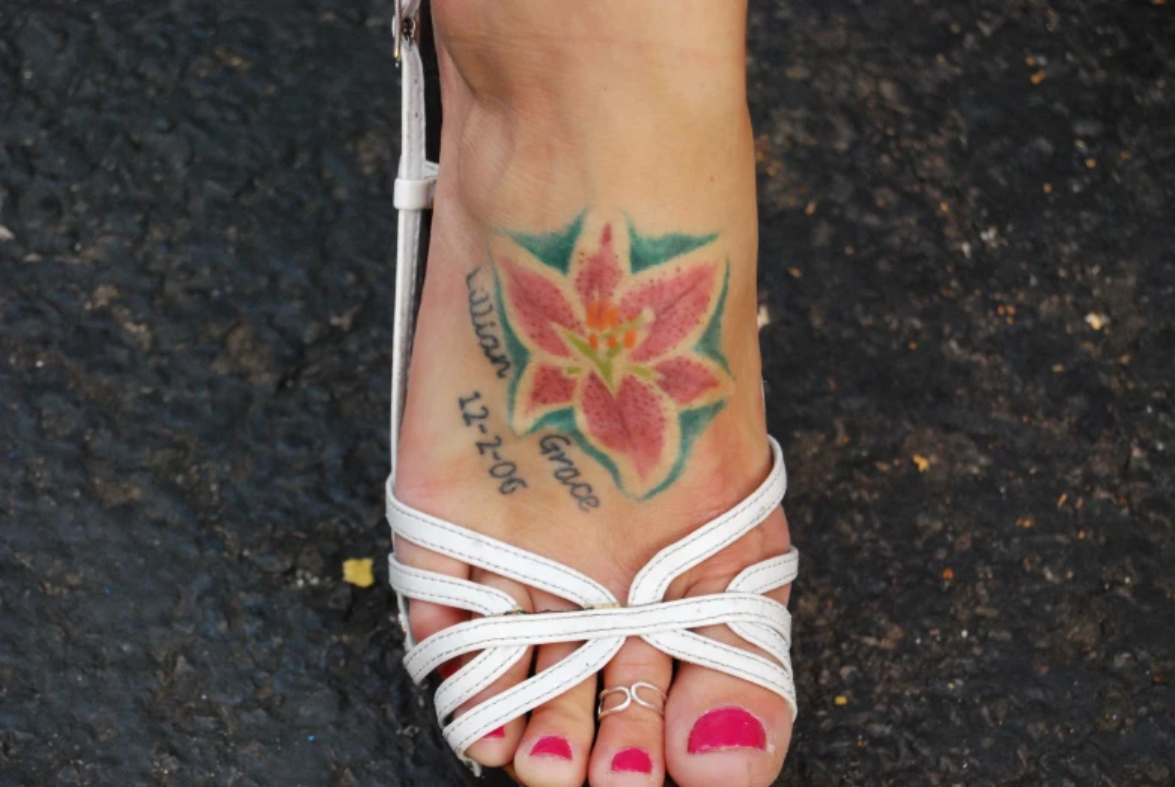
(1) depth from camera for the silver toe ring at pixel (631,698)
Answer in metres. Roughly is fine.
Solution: 0.39
